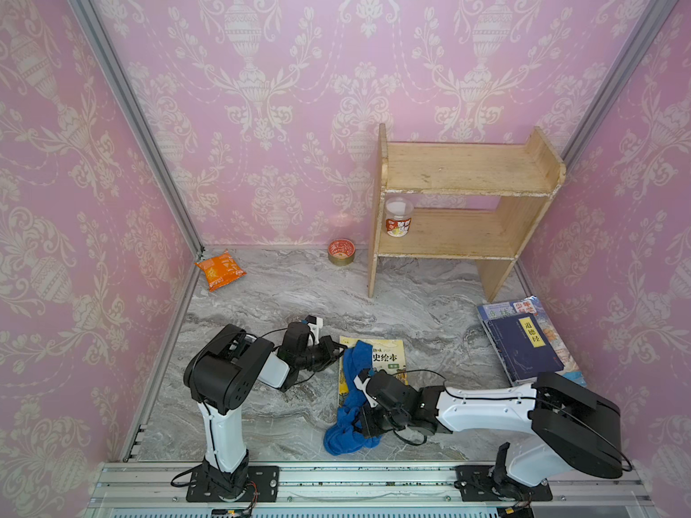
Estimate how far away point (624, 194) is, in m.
0.809
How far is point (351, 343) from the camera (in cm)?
96.0
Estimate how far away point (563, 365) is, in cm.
85.3
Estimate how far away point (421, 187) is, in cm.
76.4
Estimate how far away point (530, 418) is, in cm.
46.4
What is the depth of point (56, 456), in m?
0.649
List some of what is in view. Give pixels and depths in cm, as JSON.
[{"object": "wooden two-tier shelf", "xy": [534, 170], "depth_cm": 81.0}, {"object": "orange snack bag", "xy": [220, 270], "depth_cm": 111.5}, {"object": "white red cup", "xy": [398, 210], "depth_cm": 94.9}]
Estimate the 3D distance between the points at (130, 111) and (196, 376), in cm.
75.7
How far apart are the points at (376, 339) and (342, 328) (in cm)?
10.7
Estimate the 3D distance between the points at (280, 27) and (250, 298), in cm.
74.0
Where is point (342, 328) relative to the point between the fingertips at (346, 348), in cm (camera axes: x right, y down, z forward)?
-1.0, -5.0, 5.4
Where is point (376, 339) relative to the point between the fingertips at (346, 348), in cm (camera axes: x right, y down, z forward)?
8.9, -1.9, 2.7
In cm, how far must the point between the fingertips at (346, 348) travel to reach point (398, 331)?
17.2
